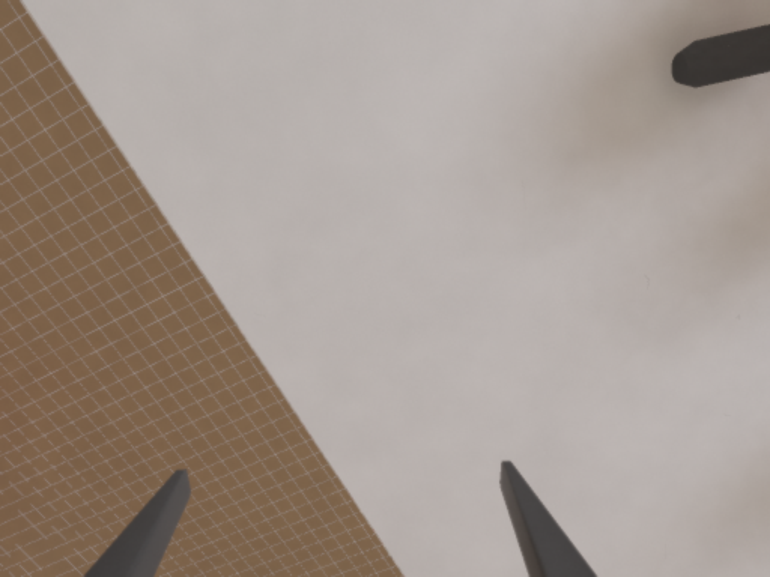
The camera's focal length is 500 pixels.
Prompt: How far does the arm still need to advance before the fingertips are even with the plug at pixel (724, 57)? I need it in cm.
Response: Roughly 10.5 cm ahead of the tips.

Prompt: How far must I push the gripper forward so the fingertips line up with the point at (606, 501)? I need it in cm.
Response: About 12.1 cm.

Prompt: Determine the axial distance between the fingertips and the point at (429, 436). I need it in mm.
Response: 123 mm forward.

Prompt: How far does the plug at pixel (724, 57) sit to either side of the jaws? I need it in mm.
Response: My estimate is 148 mm right.

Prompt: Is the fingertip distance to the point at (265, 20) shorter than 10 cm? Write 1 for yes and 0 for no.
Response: 0

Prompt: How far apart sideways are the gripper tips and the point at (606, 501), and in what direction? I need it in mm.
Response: Should be 148 mm right.

